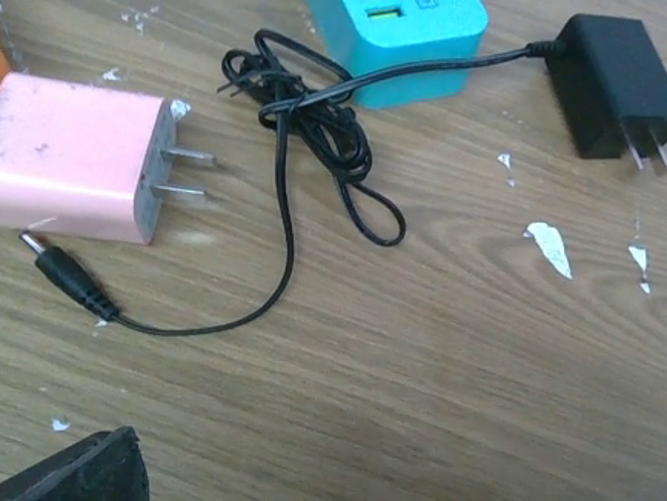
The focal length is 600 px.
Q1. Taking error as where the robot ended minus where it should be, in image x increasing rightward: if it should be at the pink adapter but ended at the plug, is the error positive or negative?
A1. positive

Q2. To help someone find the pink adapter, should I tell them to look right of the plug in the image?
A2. no

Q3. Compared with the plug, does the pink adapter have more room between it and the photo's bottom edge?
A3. no

